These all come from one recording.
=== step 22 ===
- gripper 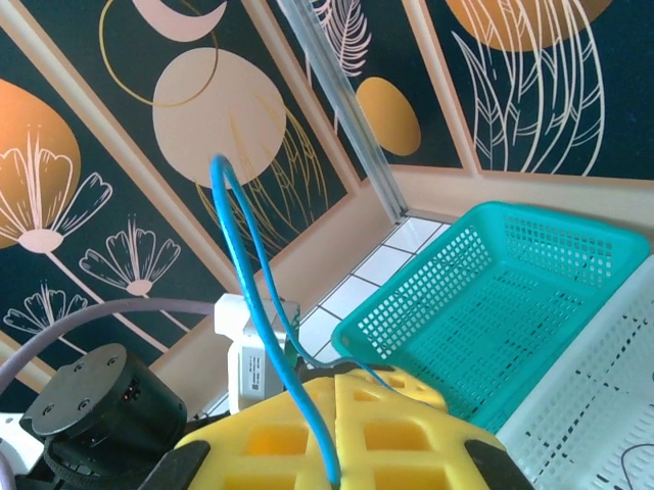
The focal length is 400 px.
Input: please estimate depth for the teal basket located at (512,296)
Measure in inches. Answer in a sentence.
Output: It's roughly 24.4 in from the lens.
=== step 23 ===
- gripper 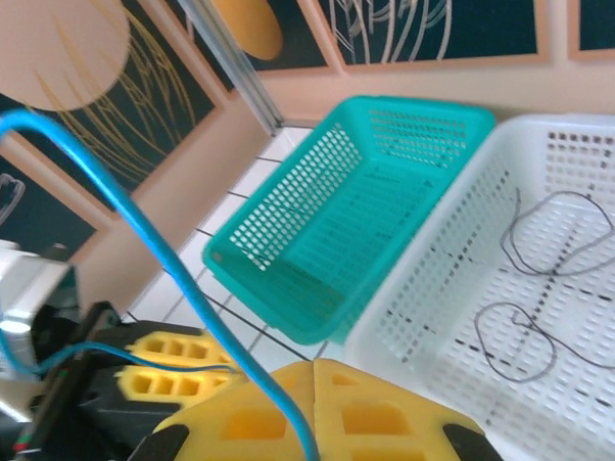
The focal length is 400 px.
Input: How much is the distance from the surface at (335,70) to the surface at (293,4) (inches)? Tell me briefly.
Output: Straight line: 5.0 in.
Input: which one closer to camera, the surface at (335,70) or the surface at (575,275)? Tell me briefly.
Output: Closer: the surface at (575,275)
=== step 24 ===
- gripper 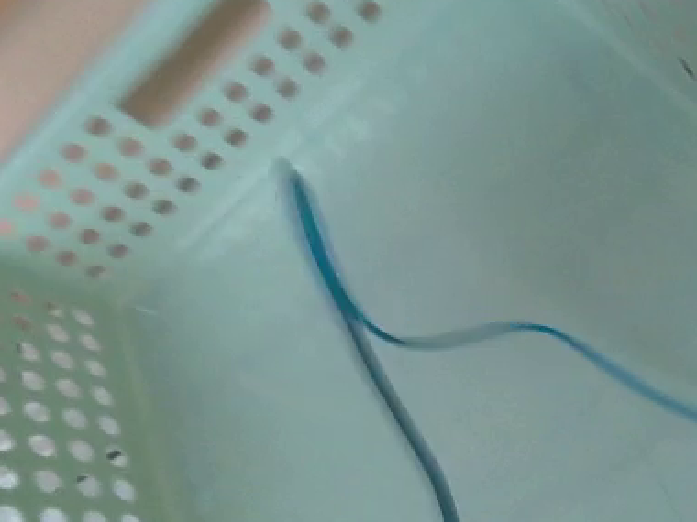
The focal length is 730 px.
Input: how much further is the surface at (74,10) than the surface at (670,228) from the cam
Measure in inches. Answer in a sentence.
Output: It's 3.8 in farther away.
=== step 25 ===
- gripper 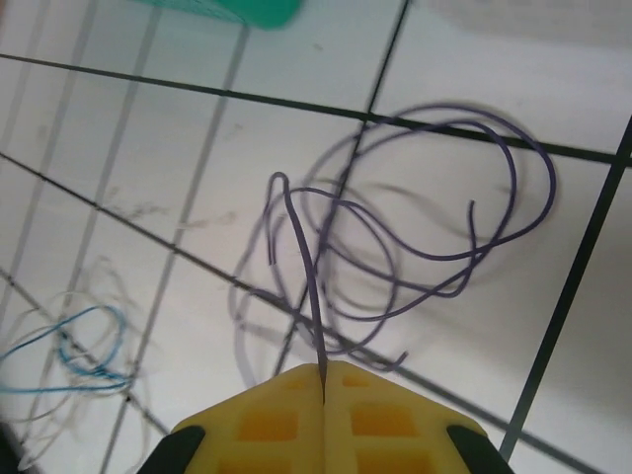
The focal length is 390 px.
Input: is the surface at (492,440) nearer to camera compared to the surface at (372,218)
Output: yes
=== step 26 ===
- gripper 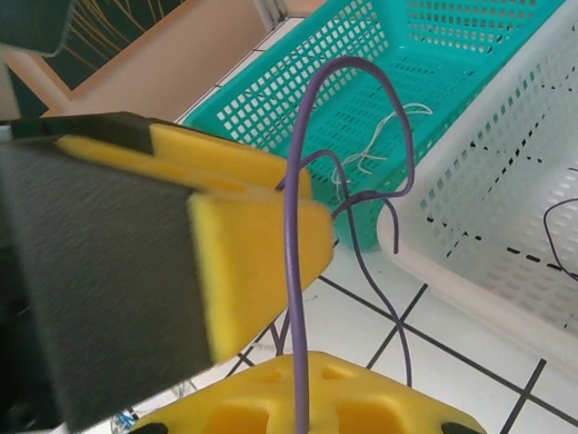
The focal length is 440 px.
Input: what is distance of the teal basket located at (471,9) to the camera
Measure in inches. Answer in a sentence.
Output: It's about 19.2 in away.
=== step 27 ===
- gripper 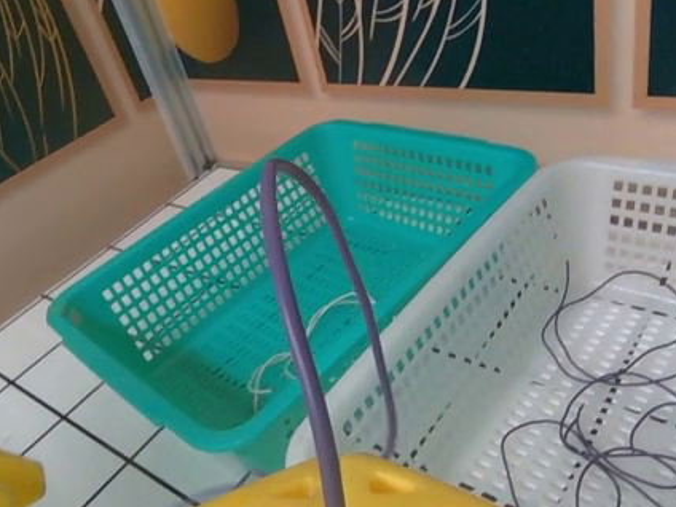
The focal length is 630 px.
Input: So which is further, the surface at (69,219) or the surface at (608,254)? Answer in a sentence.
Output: The surface at (69,219) is further.
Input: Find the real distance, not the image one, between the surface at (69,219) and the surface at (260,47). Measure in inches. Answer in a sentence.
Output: I'd say 13.4 in.
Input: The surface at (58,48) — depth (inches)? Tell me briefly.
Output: Around 30.7 in.
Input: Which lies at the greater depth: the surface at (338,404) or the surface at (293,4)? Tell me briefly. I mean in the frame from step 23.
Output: The surface at (293,4).
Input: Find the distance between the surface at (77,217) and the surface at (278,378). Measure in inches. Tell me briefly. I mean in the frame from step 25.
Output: Estimated: 11.5 in.
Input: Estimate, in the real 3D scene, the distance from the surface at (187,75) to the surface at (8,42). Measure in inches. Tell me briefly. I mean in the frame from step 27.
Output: Approximately 9.2 in.
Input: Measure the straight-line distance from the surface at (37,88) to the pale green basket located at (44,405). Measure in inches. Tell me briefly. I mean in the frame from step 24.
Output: Looks like 5.6 in.
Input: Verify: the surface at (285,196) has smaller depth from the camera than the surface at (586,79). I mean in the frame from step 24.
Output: no
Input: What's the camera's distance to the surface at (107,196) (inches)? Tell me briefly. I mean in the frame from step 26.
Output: 3.1 in.
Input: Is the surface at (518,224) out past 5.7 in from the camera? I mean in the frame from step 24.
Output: yes
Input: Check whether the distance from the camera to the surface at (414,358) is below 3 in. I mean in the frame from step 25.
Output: no
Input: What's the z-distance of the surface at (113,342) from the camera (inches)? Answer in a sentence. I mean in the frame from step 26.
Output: It's roughly 3.3 in from the lens.
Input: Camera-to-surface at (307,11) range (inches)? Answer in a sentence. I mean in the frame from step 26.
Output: I'd estimate 32.3 in.
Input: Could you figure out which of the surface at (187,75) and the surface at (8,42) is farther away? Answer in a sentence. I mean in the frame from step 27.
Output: My answer is the surface at (187,75).
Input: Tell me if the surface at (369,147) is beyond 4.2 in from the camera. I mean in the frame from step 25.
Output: yes
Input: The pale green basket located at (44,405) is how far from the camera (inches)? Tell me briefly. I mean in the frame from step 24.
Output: Close to 10.6 in.
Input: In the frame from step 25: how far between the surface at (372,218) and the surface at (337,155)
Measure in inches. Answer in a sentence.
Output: My estimate is 1.5 in.
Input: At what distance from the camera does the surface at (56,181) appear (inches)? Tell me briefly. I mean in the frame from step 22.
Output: Somewhere near 25.0 in.
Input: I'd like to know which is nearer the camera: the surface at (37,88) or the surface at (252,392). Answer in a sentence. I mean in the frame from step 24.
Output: The surface at (252,392) sits closer.
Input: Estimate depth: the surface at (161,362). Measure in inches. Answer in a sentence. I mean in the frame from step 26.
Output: I'd estimate 3.4 in.
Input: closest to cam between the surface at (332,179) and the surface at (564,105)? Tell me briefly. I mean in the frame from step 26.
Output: Going with the surface at (564,105).
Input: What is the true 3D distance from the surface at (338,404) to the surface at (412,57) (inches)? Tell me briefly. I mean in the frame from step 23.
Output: About 24.6 in, straight-line.
